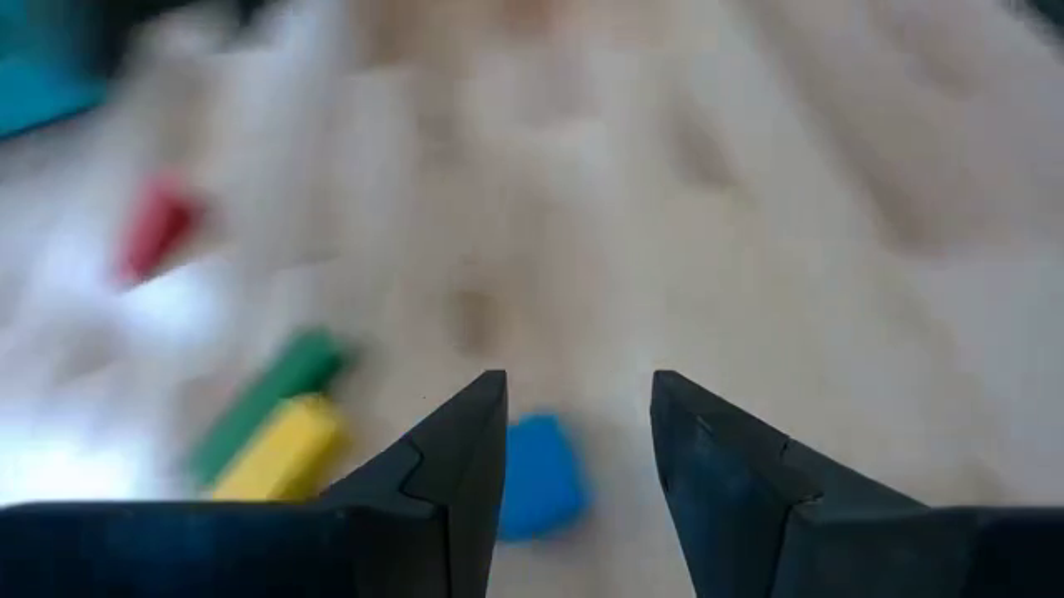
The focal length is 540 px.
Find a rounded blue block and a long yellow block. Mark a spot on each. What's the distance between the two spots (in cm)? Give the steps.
Rounded blue block: pixel (544, 489), depth ≈ 15.8 cm
Long yellow block: pixel (275, 472), depth ≈ 19.4 cm
Offset across the image ≈ 9.7 cm
Depth offset = 19.4 - 15.8 = 3.6 cm
Straight-line distance = sqrt(offset across the image^2 + depth offset^2) = sqrt(9.7^2 + 3.6^2) = 10.3 cm
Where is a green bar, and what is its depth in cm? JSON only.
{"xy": [311, 359], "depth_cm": 21.7}
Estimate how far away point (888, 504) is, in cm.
5.8
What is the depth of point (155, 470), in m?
0.228
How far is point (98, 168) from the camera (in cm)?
37.1
